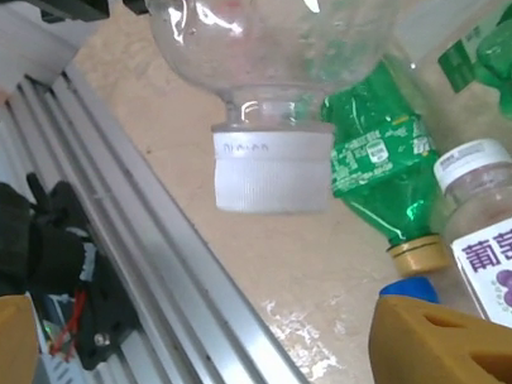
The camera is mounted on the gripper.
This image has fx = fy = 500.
### Figure out the distance from the fingertips to the white cap at (273, 171). Answer in mm. Number only.
41

